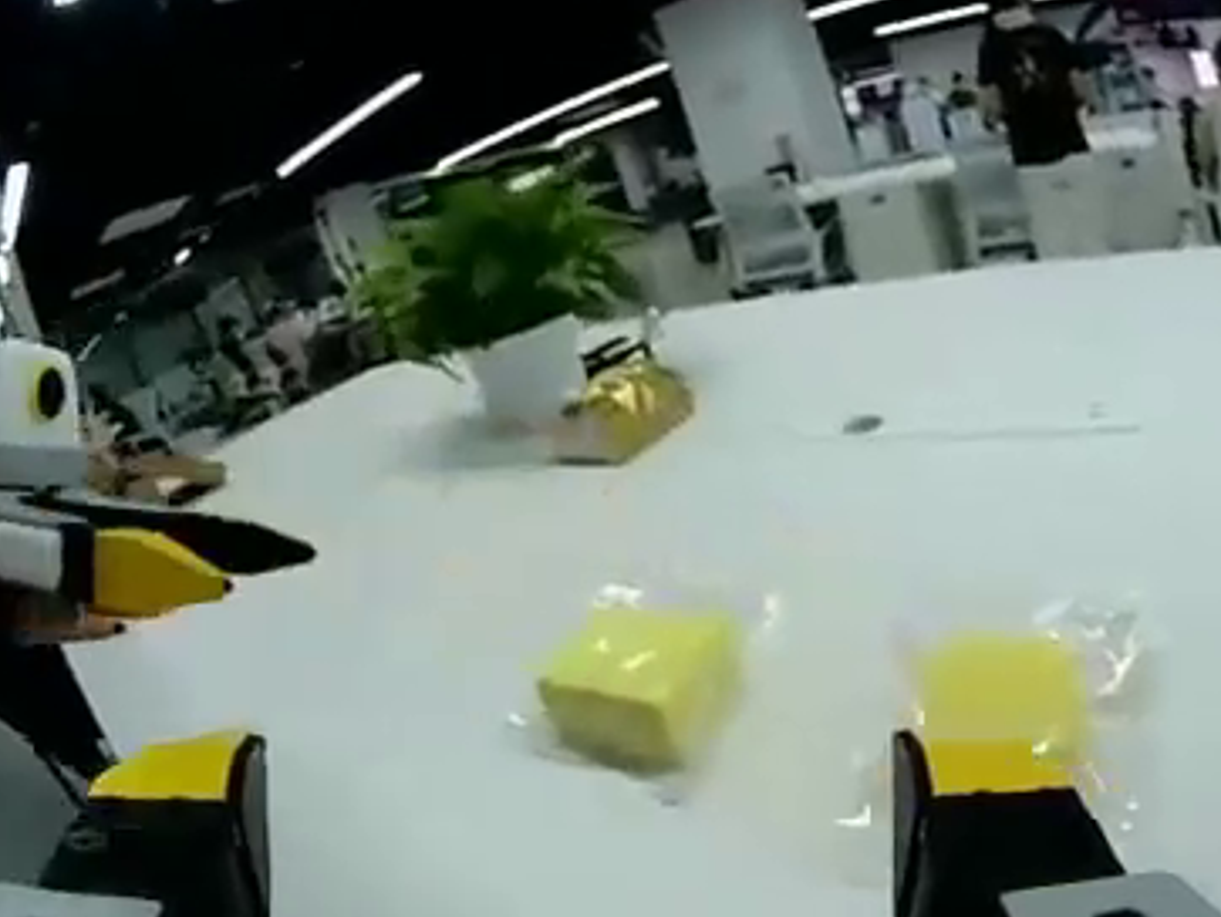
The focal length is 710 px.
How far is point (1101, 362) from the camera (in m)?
0.538
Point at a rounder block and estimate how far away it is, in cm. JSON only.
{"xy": [1000, 709], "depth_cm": 22.6}
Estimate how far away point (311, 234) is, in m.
5.561
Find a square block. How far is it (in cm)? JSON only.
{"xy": [642, 672], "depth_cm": 33.2}
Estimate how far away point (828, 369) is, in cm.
78.1
